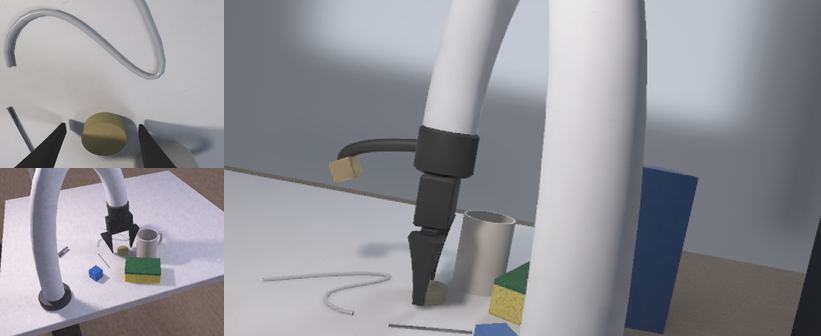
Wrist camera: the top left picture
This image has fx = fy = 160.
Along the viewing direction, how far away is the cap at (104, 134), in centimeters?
Approximately 13.4 cm
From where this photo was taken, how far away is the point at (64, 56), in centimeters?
Approximately 11.8 cm
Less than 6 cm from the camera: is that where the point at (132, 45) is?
No
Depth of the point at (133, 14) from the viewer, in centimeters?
Approximately 10.6 cm
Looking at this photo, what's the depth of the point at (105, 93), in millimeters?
Approximately 133 mm
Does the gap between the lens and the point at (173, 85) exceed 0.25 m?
No
